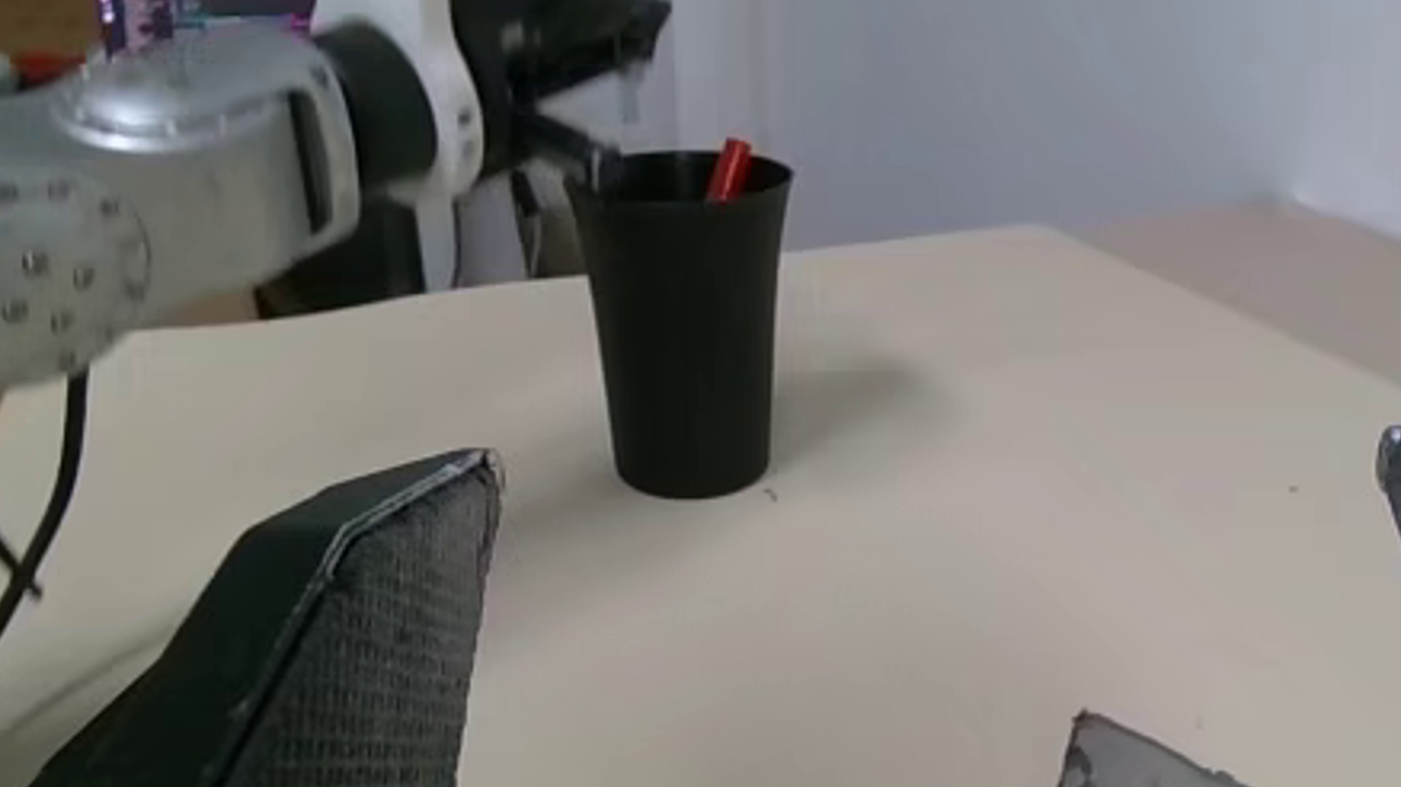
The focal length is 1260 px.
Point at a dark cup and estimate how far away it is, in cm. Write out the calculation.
Position in the image: (695, 318)
Edges: (596, 319), (775, 319)
Span in pixels = 775 - 596 = 179 px
Actual span ~ 6.3 cm
Distance from the camera = focal length * actual span / span in pixels = 1260 * 6.3 / 179 = 44.3 cm
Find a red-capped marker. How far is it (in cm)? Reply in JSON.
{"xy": [727, 171], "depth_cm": 46.7}
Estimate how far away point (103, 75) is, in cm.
29.8
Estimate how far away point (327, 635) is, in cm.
6.9
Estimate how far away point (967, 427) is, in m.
0.517
